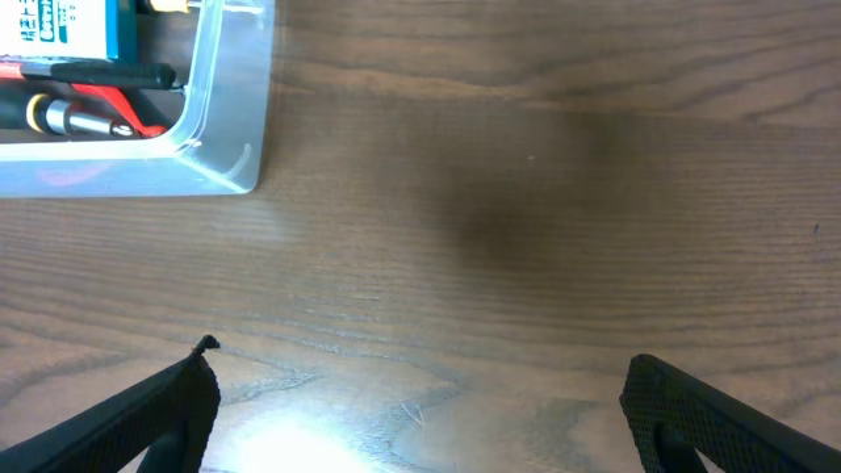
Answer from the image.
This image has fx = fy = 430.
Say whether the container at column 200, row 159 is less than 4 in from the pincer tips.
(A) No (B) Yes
(A)
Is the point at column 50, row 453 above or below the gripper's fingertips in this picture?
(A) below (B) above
(A)
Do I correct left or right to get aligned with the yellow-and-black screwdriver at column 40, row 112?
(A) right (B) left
(B)
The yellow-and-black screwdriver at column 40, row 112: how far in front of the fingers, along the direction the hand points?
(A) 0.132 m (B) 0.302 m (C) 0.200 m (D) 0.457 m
(C)
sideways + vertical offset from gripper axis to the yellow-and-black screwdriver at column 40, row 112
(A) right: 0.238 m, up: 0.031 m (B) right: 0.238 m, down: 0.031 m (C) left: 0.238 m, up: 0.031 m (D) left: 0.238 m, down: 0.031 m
(C)
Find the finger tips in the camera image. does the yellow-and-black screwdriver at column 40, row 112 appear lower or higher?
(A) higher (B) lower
(A)
